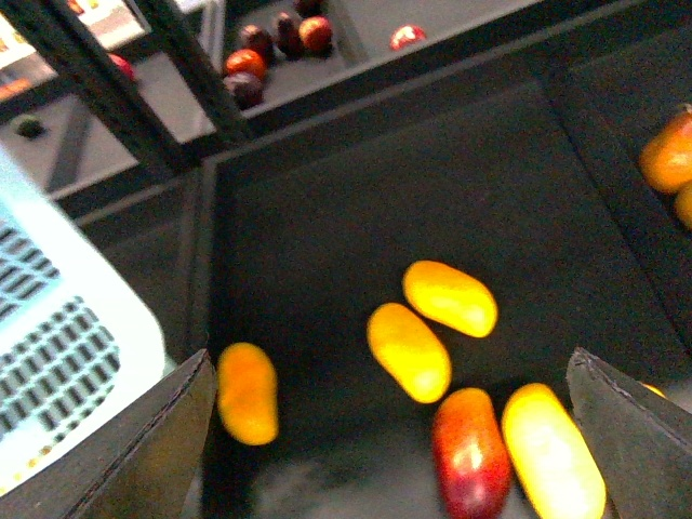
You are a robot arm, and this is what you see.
To grab the smooth yellow-orange oblong mango at x=409, y=350, do I steer left or right? Answer in JSON.
Answer:
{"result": "right"}
How far does the hand need to go straight ahead to be even with the smooth yellow-orange oblong mango at x=409, y=350? Measure in cm. No need to be exact. Answer in JSON.
Answer:
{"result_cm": 27}
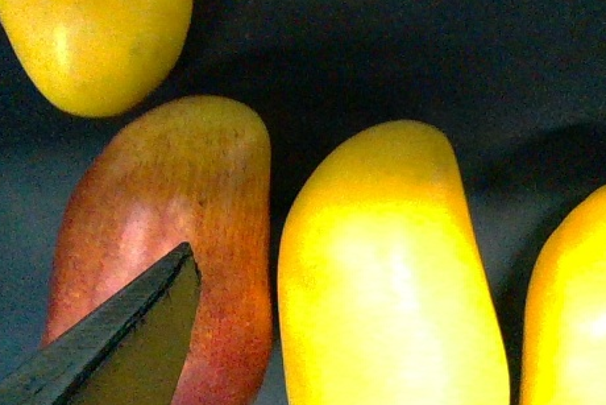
To grab the dark red fruit at x=175, y=227, do I steer left or right? Answer in JSON.
Answer:
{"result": "left"}
How far does the hand need to go straight ahead to be even with the yellow mango at x=385, y=293? Measure in cm. No need to be exact. Answer in JSON.
Answer:
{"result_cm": 2}
